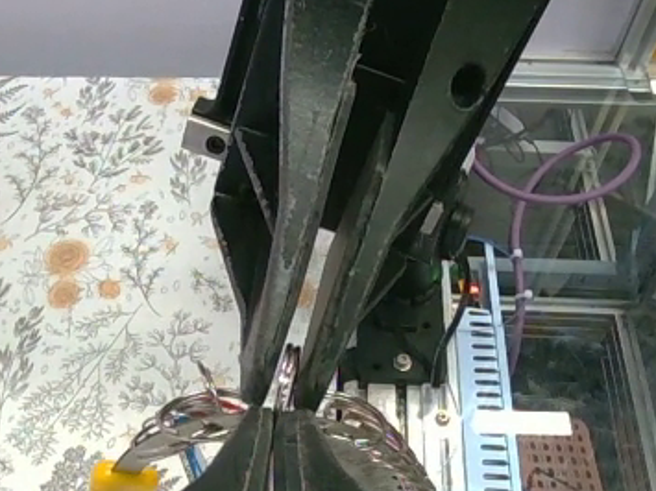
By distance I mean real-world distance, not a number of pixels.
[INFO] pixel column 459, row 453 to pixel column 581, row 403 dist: 0.108 meters
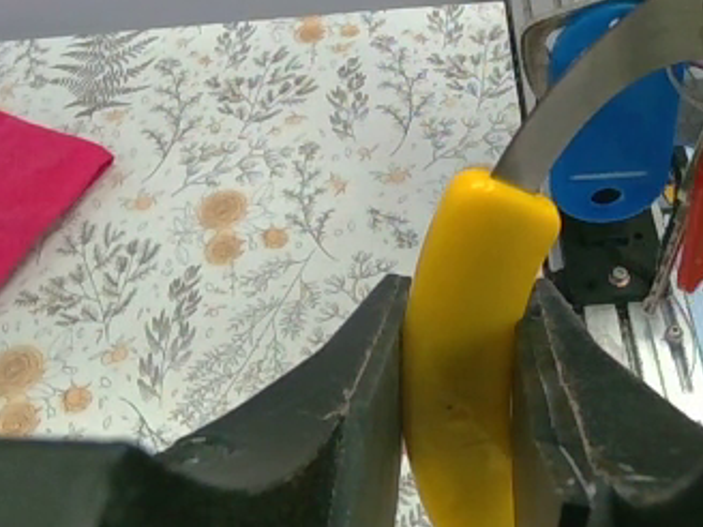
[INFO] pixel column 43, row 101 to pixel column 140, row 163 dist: 0.140 meters
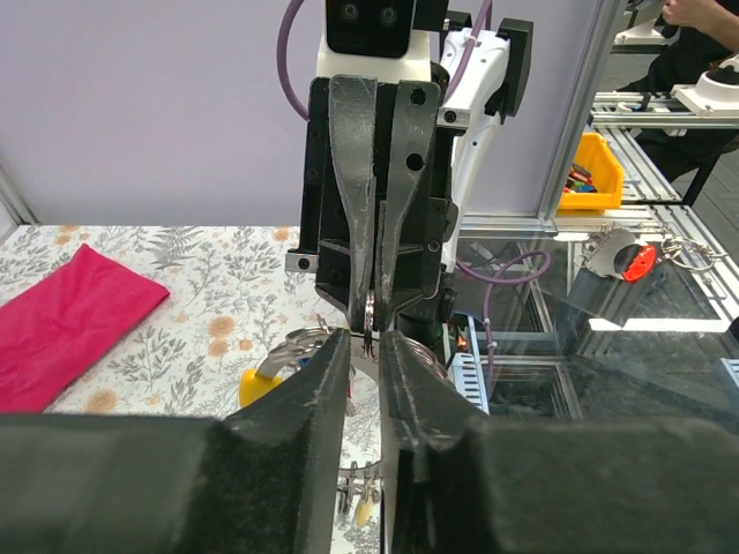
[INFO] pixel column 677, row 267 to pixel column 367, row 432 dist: 0.603 meters
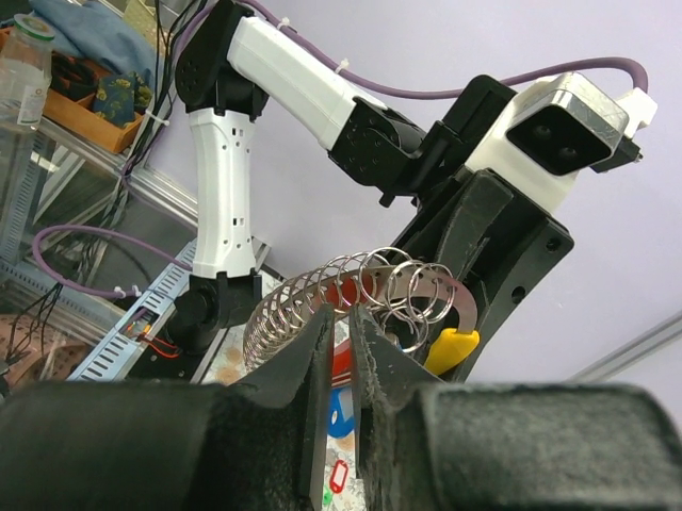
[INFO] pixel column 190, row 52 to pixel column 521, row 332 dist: 0.792 meters
